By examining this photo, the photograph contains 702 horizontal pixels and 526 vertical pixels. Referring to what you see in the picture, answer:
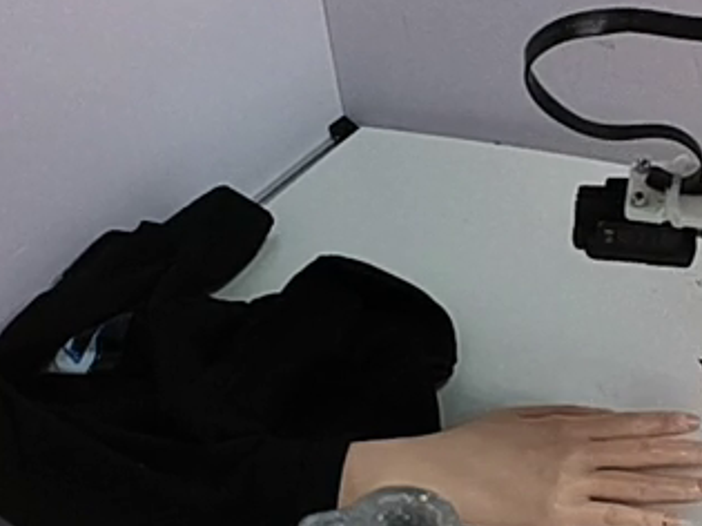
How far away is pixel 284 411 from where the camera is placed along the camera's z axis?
0.46 m

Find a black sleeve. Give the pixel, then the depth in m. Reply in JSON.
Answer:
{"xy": [192, 386], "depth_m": 0.448}

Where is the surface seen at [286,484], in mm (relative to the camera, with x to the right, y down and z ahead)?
(-34, 114, 381)

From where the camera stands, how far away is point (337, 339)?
50.5 cm

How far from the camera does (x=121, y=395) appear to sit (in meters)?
0.48

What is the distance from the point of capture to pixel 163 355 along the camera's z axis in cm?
47.5

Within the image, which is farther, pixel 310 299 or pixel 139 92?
pixel 139 92

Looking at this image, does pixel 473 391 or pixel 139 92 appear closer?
pixel 473 391

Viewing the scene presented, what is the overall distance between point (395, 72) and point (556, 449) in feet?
1.75

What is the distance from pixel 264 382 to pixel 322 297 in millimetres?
87

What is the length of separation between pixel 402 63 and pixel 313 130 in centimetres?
12.6

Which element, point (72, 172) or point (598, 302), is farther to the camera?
point (72, 172)

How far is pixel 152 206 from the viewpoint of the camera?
669mm

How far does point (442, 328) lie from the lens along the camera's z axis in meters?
0.50

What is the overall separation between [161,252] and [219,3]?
262 millimetres

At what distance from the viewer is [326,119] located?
2.821 ft

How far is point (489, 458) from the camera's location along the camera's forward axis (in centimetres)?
38.2

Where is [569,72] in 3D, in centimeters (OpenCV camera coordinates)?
(20.7, -18.4, 69.0)
